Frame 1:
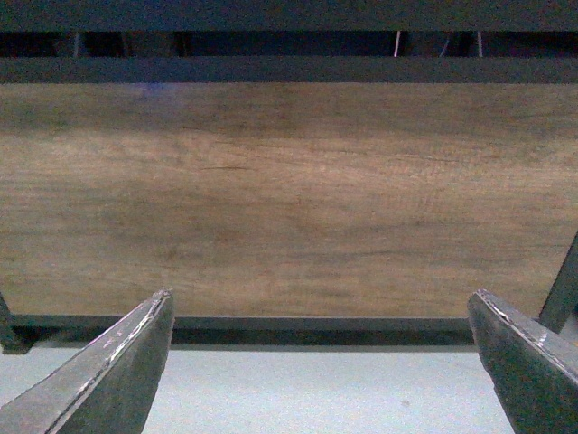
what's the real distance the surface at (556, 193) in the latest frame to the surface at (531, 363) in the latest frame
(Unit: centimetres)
50.8 cm
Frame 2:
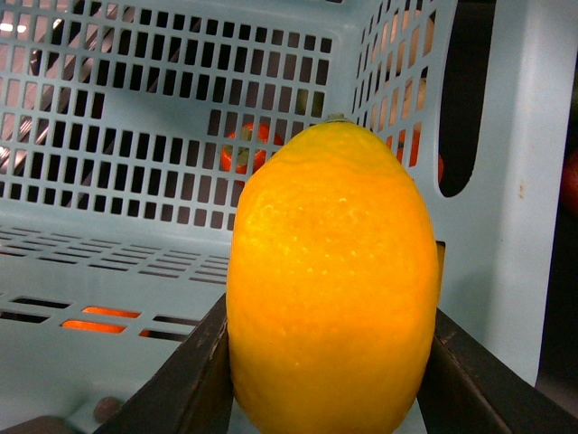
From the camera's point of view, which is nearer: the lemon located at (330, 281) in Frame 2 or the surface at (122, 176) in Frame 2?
the lemon located at (330, 281) in Frame 2
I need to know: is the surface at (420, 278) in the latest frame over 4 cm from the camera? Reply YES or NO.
YES
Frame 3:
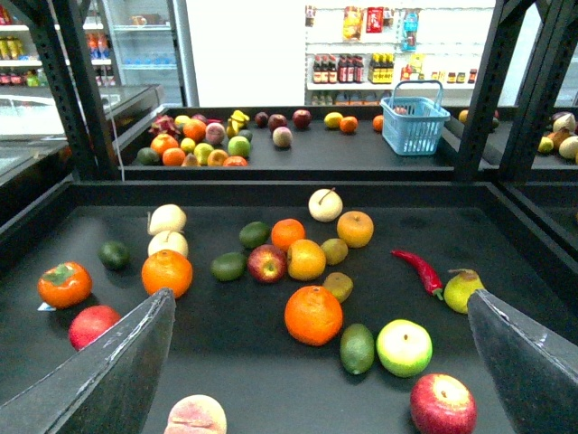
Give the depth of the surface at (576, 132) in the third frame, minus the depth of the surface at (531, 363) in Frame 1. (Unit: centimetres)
149.6 cm
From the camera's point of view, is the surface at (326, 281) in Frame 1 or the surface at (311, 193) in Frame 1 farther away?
the surface at (326, 281) in Frame 1
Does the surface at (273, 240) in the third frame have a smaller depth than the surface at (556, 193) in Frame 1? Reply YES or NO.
NO
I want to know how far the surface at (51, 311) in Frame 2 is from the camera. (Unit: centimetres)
15.0 cm
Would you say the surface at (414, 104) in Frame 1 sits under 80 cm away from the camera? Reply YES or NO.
YES
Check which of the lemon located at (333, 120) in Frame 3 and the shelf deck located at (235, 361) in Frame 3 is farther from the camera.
the lemon
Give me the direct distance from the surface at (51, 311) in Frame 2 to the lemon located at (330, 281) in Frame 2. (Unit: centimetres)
13.9 cm
